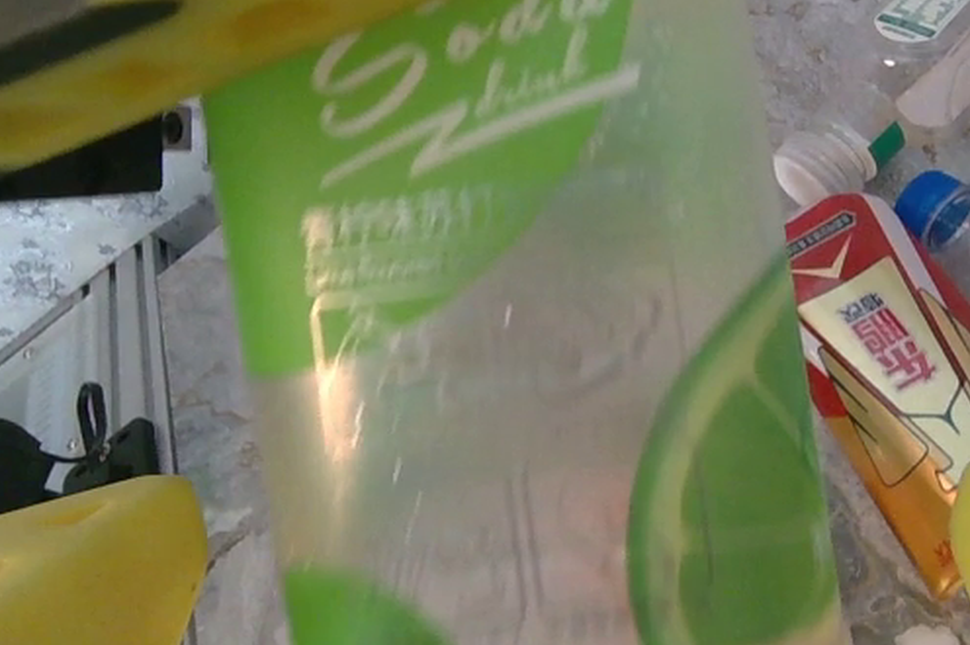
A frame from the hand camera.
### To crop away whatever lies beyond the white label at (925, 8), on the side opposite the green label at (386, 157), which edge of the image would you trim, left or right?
right

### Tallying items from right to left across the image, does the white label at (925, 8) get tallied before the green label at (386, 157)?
yes

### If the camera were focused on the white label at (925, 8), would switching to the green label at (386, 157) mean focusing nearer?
yes

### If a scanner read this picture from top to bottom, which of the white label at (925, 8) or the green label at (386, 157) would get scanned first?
the white label

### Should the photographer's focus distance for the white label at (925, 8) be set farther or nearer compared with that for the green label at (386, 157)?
farther

